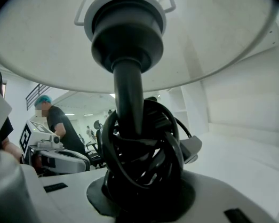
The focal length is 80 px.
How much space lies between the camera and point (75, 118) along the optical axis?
3.86 m

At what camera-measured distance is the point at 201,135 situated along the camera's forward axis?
1.915 ft

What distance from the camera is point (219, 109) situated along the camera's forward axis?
49.7cm

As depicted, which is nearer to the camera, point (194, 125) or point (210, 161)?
point (210, 161)

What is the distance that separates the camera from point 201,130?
61.4cm

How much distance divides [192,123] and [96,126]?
1655 mm

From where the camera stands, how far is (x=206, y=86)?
23.38 inches

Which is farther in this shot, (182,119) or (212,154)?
(182,119)

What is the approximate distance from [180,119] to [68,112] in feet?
16.91

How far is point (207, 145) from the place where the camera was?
40.9 cm

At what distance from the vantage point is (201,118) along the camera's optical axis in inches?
24.34

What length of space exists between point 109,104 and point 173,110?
3767mm

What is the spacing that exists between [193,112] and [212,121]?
0.23 metres

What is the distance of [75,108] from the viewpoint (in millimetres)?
3688

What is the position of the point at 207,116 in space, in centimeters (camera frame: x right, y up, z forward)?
(65.0, -3.6, 62.4)

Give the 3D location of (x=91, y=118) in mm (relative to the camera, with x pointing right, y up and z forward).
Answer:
(-2503, -337, 3872)

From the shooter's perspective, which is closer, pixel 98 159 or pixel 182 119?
pixel 182 119

